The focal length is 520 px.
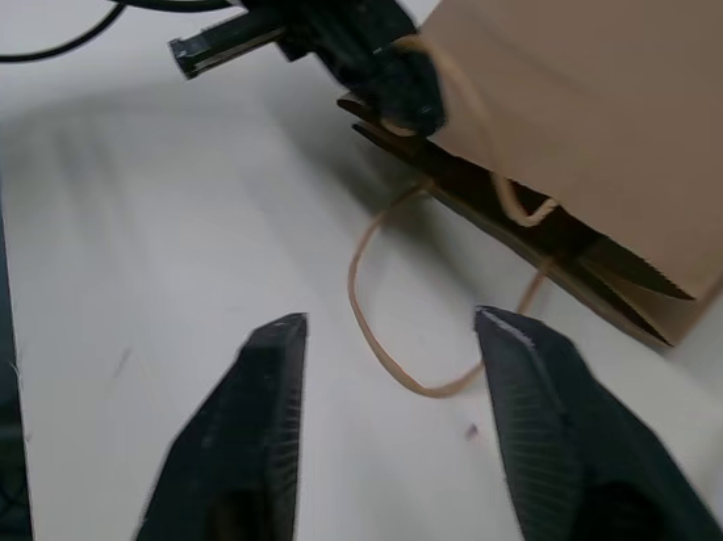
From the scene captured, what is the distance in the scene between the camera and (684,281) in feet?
0.620

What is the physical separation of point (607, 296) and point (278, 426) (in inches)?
7.74

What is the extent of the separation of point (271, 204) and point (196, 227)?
0.040 meters

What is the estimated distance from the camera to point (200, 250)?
0.820ft

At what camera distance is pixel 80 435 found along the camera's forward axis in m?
0.198

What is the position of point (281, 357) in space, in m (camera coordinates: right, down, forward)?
(-0.012, 0.013, 0.076)

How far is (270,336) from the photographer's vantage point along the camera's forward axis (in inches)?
3.24

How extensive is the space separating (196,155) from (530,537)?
0.265 metres

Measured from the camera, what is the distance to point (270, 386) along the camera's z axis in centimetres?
7.0

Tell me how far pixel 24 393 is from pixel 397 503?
6.32 inches

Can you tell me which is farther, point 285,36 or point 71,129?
point 71,129

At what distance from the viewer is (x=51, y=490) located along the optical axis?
18.6 centimetres

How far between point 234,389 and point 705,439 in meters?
0.190

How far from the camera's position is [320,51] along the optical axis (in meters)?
0.206

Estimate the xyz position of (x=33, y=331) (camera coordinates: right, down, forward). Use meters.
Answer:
(-0.149, 0.028, 0.227)

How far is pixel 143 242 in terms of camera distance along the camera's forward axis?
25.4cm

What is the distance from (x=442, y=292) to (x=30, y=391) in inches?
7.11

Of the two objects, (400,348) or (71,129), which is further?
(71,129)

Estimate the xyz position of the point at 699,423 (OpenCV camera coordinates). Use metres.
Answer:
(0.125, 0.057, 0.193)

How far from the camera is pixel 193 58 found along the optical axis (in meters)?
0.205

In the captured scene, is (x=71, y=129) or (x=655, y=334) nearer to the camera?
(x=655, y=334)
